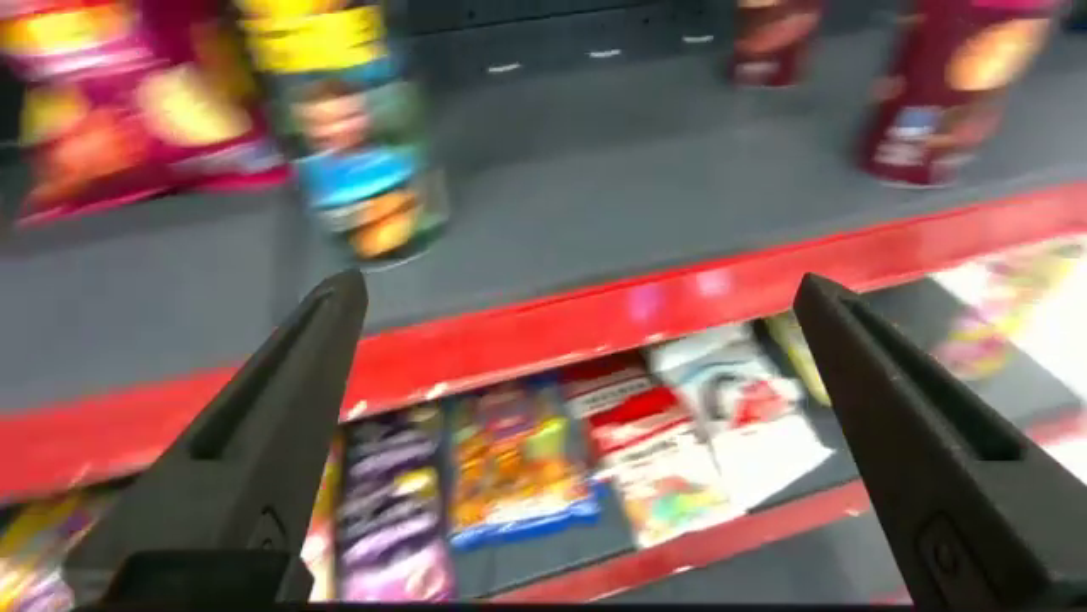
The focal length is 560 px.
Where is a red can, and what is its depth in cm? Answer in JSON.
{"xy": [783, 50], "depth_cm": 46.5}
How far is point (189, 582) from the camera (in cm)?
6.2
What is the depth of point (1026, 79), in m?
0.461
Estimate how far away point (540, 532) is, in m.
0.618
